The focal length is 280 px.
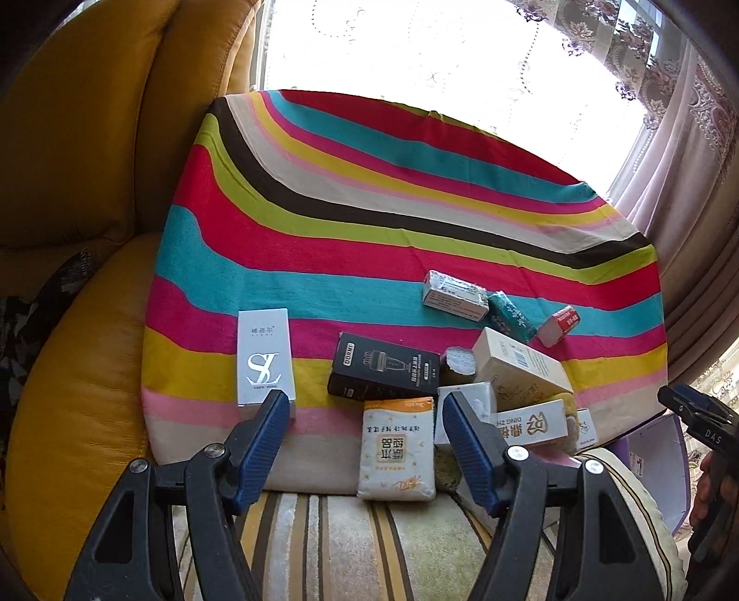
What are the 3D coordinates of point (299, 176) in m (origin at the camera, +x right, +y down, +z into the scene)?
(-0.099, -0.217, 0.386)

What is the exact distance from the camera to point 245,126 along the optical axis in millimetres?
283

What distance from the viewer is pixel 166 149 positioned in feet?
0.730

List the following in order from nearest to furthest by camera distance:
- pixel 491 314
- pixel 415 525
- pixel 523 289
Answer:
pixel 415 525
pixel 491 314
pixel 523 289

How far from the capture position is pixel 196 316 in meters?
0.228

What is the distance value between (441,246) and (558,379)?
0.821 feet

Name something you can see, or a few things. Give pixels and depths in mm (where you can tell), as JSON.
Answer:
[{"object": "orange-and-white packet", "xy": [396, 448], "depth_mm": 176}, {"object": "black box", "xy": [383, 372], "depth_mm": 204}, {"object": "yellow armchair", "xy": [69, 184]}, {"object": "white SL box", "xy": [263, 358], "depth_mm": 195}]

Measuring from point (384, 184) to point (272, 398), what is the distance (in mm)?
460

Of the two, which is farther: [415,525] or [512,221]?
[512,221]

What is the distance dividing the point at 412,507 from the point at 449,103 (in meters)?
0.694

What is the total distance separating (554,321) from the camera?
0.282 m

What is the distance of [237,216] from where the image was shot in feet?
0.938

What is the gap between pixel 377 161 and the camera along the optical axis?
49.1cm

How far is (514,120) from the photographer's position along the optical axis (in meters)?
0.477

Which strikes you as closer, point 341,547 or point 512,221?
point 341,547

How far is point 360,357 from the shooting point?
20.8 centimetres

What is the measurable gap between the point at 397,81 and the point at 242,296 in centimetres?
55.2

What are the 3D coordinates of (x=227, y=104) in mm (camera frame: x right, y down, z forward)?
(-158, -249, 231)
